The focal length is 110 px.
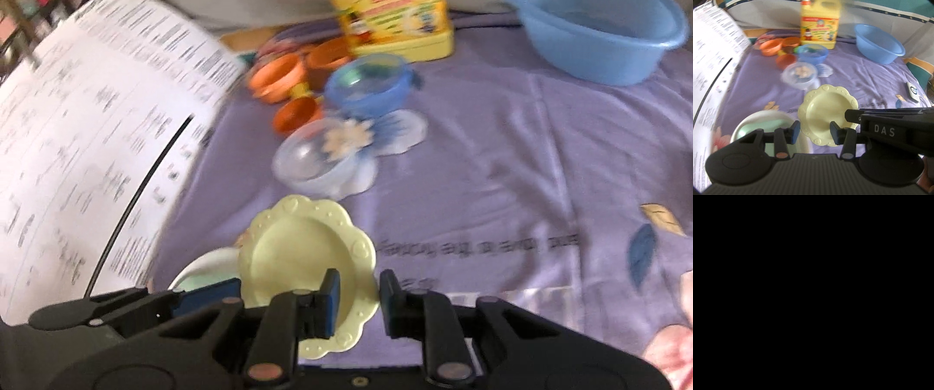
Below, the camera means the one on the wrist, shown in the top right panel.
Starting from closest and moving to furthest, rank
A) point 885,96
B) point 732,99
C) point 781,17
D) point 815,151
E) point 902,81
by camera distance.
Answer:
point 815,151 → point 732,99 → point 885,96 → point 902,81 → point 781,17

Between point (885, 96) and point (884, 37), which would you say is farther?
point (884, 37)

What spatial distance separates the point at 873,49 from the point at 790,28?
0.384m

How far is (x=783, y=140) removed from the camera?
0.263 feet

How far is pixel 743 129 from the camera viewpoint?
8.61 inches

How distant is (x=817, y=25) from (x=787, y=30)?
0.185m

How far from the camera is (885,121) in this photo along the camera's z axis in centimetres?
6.4

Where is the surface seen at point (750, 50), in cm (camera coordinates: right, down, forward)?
(-30.4, -21.7, 44.0)

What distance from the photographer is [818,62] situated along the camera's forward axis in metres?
0.365

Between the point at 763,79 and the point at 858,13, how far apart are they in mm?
552

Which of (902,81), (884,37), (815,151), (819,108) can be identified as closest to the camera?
(819,108)

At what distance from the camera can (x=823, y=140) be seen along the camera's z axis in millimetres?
155

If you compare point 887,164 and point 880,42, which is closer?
point 887,164

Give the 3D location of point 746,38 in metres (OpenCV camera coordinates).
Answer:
(-0.388, -0.335, 0.492)

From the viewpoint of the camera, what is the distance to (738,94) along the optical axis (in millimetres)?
295

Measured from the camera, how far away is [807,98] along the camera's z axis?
0.555 feet

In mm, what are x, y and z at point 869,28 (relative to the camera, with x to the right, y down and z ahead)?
(297, -368, 468)

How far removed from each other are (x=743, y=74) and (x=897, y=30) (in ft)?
2.665

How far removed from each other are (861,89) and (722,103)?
18.35 inches

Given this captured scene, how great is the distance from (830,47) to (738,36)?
0.488m

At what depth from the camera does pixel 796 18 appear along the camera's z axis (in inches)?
16.85

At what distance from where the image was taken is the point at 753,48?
446 millimetres
